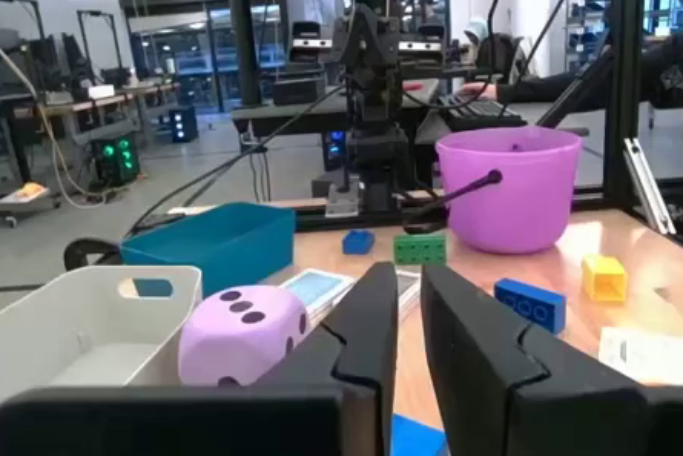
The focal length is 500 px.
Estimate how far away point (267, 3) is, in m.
1.190
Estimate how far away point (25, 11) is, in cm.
458.6
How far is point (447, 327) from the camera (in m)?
0.083
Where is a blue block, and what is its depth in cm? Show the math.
Pixel: (534, 303)
Edge pixels: (498, 282), (564, 317)
Apparent size = √((564 - 498)² + (317 - 282)²) = 75 px
True size ≈ 6.5 cm
Depth = focal length × true size / apparent size = 500 × 6.5 / 75 = 43.3 cm
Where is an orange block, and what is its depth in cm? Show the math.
Pixel: (603, 272)
Edge pixels: (604, 257), (604, 300)
Apparent size = 300 - 257 = 43 px
True size ≈ 4.3 cm
Depth = focal length × true size / apparent size = 500 × 4.3 / 43 = 50.0 cm
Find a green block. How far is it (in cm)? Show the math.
Pixel: (419, 249)
Edge pixels: (393, 250), (444, 248)
Apparent size = √((444 - 393)² + (250 - 248)²) = 51 px
True size ≈ 6.1 cm
Depth = focal length × true size / apparent size = 500 × 6.1 / 51 = 59.8 cm
